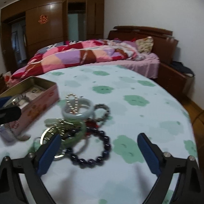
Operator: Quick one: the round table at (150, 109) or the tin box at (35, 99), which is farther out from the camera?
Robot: the round table
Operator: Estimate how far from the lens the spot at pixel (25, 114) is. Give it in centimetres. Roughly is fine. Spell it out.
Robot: eighteen centimetres
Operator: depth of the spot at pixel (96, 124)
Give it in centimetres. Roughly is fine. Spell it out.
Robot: twenty centimetres
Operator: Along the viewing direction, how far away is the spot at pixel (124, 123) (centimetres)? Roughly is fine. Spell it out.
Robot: twenty-one centimetres
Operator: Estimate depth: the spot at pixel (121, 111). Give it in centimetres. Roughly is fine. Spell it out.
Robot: twenty-four centimetres
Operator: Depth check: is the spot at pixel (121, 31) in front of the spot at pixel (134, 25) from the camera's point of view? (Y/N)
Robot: N
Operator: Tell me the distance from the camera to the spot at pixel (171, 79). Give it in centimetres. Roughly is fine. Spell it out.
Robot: one hundred twenty-one centimetres
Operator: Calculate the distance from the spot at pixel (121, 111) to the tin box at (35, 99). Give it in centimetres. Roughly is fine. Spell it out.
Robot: twenty-one centimetres
